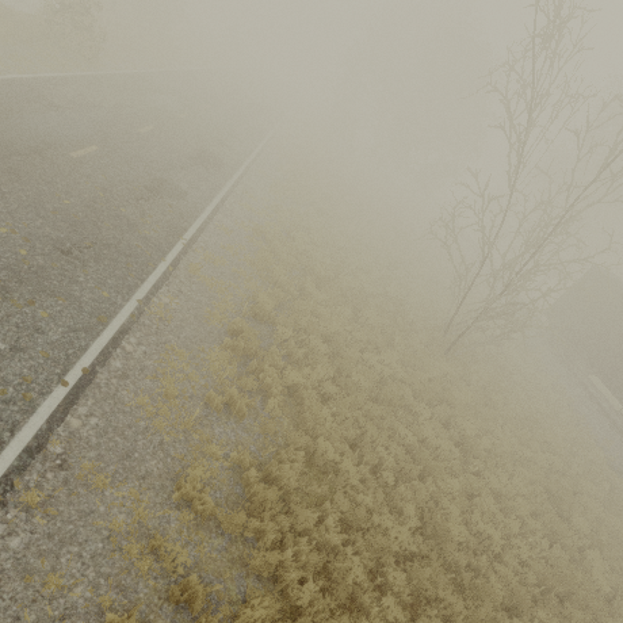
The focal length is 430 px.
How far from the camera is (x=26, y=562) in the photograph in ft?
14.8

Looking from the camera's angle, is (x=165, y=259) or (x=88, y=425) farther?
(x=165, y=259)

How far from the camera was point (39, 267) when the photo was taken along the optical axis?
8.07m

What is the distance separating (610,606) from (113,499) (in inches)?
460

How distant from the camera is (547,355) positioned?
81.1ft

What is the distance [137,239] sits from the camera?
1081cm

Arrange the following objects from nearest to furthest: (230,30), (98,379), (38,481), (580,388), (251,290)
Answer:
(38,481) → (98,379) → (251,290) → (580,388) → (230,30)

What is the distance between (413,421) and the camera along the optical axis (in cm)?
1190

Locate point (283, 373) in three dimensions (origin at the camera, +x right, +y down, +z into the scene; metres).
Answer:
(-0.61, 1.37, 9.33)

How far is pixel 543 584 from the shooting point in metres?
8.99

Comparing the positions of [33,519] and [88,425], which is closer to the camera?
[33,519]

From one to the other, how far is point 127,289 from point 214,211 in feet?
22.1

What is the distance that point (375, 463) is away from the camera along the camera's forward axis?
925 centimetres

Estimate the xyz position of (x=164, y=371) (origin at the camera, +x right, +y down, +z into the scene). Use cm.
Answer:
(-274, 114, 792)

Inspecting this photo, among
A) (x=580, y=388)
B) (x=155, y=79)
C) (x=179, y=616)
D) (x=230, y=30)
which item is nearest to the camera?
(x=179, y=616)

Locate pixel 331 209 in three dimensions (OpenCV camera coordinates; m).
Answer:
(1.00, -5.26, 23.55)

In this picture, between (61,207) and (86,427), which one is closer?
(86,427)

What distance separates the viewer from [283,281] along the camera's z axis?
13.1 m

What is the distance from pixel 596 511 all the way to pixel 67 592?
14243 millimetres

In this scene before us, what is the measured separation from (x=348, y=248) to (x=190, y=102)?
12735 millimetres

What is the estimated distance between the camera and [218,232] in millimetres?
14275
